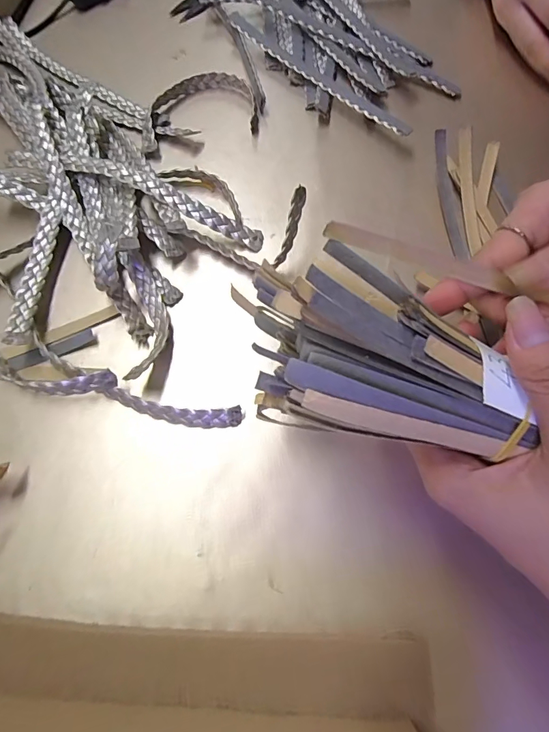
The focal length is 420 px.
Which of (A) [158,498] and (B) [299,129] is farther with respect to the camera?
(B) [299,129]

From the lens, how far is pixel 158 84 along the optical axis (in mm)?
342

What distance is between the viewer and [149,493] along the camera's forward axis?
23.5 cm

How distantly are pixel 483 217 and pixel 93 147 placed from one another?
0.267 metres

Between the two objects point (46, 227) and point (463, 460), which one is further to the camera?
point (46, 227)

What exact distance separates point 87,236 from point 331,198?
0.543 ft

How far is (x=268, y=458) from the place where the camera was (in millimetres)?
243

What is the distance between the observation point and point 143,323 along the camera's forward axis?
254mm

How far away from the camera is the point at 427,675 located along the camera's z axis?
0.674 ft

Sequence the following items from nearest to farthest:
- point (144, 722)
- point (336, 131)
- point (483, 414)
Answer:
point (483, 414) < point (144, 722) < point (336, 131)

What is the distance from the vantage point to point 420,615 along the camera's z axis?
215 millimetres

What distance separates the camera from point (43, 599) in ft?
0.717

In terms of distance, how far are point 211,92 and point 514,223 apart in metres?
0.262

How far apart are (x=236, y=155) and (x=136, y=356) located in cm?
16.6

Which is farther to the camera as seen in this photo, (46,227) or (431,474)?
(46,227)

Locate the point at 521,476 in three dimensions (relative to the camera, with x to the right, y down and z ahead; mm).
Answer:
(91, 39, 161)

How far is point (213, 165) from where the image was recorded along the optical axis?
291 millimetres

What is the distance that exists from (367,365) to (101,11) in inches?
16.54

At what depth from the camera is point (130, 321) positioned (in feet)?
0.822

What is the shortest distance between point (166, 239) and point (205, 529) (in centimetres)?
17.0

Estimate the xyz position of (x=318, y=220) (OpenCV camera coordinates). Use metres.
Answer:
(0.031, -0.103, 0.278)

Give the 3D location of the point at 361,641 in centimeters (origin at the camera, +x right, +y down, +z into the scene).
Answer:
(4.0, 12.2, 21.1)

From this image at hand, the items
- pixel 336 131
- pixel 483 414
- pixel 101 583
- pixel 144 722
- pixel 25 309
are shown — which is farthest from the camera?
pixel 336 131
